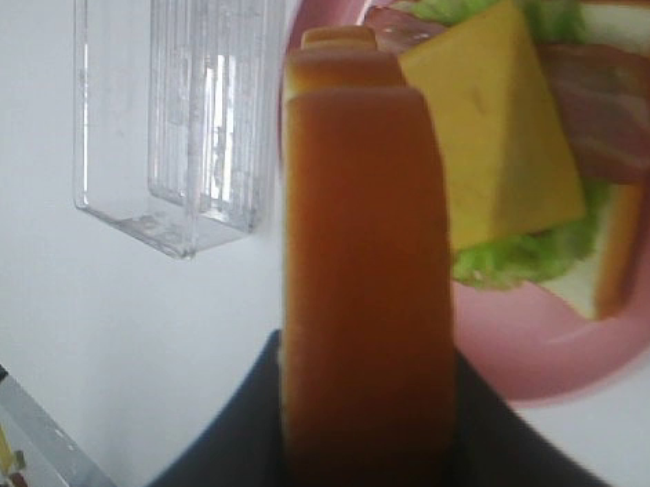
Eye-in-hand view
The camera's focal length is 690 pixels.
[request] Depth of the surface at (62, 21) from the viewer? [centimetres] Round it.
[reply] 56 cm
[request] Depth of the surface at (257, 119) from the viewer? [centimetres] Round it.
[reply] 40 cm
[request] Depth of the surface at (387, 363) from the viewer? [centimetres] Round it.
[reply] 8 cm
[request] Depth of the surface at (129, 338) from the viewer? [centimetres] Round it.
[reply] 54 cm
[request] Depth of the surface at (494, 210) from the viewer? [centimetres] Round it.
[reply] 25 cm
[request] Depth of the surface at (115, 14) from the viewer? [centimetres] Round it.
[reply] 47 cm
